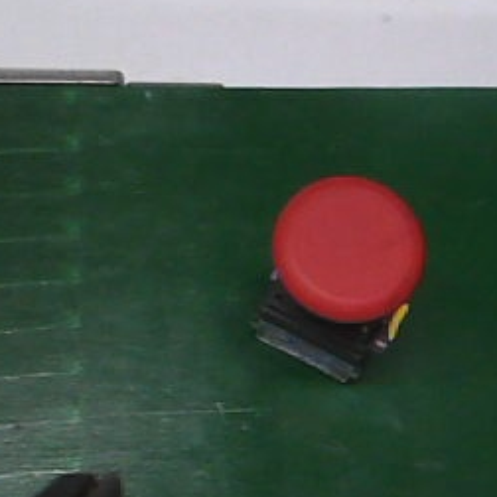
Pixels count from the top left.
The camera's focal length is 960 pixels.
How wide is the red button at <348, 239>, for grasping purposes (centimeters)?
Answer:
Approx. 3.9 cm.
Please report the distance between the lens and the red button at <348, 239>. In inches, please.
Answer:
Approx. 9.7 in.
